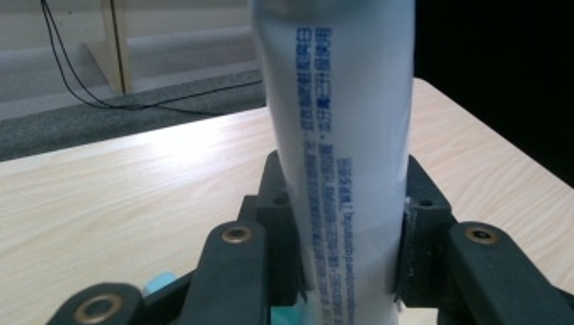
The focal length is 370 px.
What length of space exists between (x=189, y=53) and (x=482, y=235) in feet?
5.975

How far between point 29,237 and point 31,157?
9.8cm

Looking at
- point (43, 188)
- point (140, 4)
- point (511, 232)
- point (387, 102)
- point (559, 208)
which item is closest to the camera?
point (387, 102)

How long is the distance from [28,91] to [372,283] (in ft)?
5.302

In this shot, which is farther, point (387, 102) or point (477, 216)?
point (477, 216)

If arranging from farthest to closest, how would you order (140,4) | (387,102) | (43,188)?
(140,4)
(43,188)
(387,102)

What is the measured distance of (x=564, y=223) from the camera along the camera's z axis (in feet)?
1.481

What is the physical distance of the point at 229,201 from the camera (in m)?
0.383

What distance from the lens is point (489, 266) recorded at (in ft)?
0.207

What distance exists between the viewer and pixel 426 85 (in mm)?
648

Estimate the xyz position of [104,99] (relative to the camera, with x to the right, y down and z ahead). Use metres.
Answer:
(-0.685, -0.238, 1.416)

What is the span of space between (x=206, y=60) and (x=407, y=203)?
1792 millimetres

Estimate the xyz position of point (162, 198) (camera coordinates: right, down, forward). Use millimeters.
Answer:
(-122, 35, 372)

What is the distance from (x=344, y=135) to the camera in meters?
0.060

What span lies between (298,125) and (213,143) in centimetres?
39.0

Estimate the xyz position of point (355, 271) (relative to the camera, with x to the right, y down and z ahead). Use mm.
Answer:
(14, 22, 75)

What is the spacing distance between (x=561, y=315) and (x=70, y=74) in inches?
67.88

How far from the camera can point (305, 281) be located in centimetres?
8.2

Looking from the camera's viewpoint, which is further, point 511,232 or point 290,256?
point 511,232

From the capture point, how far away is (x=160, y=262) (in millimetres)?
323

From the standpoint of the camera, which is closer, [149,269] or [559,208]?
[149,269]

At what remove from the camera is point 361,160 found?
2.48 inches

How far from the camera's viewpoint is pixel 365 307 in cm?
7.9
